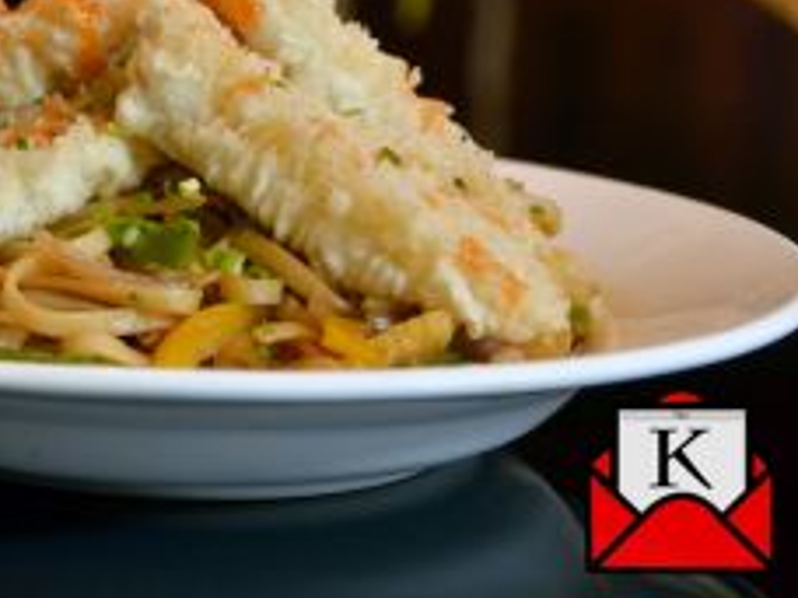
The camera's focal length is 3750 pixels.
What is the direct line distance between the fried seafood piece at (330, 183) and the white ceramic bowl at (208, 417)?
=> around 72 mm
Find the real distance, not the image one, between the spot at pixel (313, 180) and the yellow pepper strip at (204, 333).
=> around 40 mm
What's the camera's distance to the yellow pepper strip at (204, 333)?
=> around 797 mm
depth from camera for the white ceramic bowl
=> around 738 mm
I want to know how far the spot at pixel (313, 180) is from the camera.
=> around 790 mm
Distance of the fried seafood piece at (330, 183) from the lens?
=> around 788 mm
